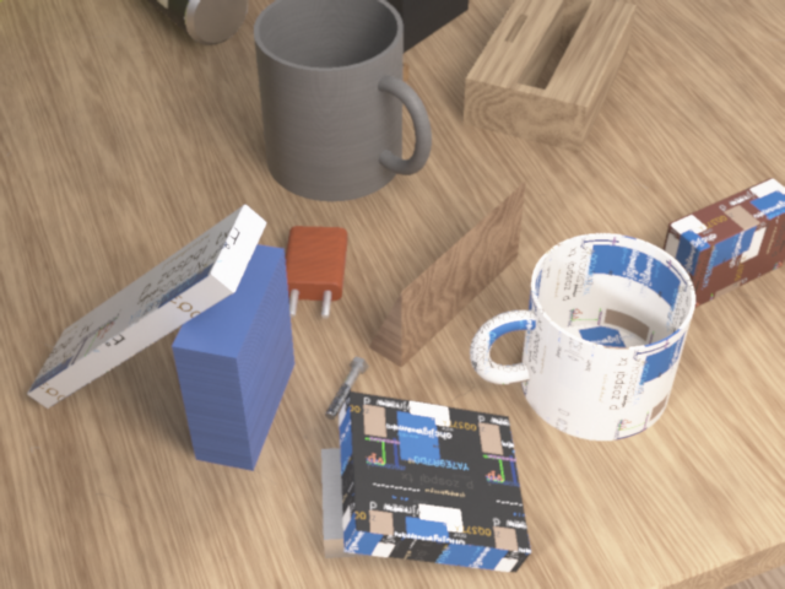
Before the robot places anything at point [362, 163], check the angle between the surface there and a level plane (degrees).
90
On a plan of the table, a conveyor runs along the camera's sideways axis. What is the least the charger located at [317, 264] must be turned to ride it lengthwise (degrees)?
87
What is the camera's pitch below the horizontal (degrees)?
46
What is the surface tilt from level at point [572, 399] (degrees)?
90
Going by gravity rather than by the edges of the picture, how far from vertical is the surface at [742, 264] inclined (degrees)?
0
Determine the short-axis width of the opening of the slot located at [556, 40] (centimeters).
2.0
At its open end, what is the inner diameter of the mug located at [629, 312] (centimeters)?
7.8
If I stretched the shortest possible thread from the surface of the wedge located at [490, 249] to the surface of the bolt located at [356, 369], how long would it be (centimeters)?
1.3
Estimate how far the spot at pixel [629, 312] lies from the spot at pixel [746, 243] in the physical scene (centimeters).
7.9
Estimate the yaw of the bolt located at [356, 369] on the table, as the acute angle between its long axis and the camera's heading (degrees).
23
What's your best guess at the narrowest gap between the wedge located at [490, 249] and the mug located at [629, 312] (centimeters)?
4.1
